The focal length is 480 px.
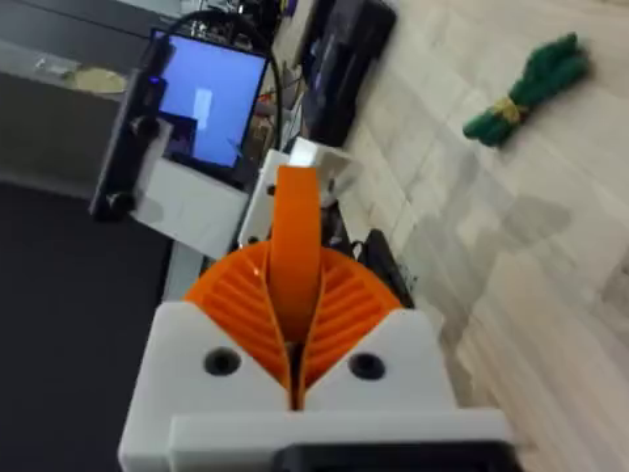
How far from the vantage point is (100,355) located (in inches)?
103.29

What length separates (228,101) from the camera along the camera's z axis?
1759 mm

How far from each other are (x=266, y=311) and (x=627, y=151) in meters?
0.26

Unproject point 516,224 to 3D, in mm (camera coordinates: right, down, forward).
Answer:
(152, -9, 375)

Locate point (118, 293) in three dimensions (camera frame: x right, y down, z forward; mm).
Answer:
(-1248, 364, 2976)

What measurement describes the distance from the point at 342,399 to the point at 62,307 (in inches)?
119.39

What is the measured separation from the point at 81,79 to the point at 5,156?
75.8cm

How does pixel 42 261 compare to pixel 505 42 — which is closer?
pixel 505 42

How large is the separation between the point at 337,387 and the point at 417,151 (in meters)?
0.46

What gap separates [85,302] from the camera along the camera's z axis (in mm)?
2823

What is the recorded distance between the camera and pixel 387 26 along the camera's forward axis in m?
0.71

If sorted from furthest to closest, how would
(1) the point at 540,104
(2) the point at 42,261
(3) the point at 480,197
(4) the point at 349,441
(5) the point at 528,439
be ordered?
(2) the point at 42,261, (3) the point at 480,197, (1) the point at 540,104, (5) the point at 528,439, (4) the point at 349,441

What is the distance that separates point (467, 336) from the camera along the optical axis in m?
0.40

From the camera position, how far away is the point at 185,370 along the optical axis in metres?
0.13

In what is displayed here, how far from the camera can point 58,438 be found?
7.334ft

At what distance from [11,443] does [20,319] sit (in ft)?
2.32

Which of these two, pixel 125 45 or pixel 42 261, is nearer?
pixel 42 261

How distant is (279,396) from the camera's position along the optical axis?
0.418 ft

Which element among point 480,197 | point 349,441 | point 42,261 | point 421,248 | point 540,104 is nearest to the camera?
point 349,441

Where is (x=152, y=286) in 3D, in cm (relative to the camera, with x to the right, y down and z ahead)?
(-107.6, 33.6, 311.8)

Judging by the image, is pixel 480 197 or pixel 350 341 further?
pixel 480 197

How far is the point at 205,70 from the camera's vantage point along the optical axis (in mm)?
1627

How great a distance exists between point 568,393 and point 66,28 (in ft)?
15.83
